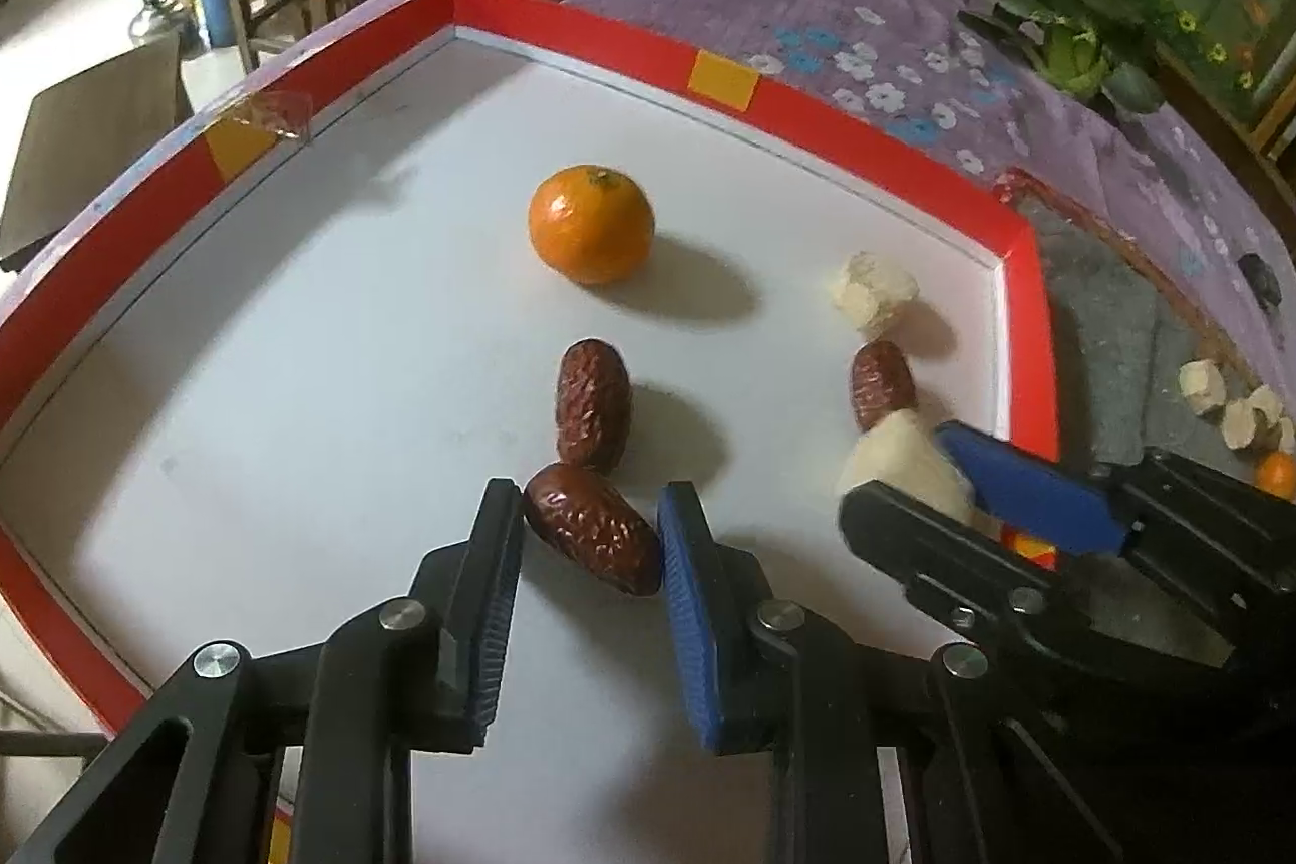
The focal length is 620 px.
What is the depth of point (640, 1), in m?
0.288
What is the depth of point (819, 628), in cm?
7.5
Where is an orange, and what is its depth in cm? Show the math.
Location: (593, 222)
Opposite edges: (528, 224), (653, 224)
Span in pixels = 653 − 528 = 125 px
Real span ≈ 3.3 cm
Distance from the camera = focal length × real span ÷ span in pixels = 620 × 3.3 ÷ 125 = 16.4 cm
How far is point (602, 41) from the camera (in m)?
0.224
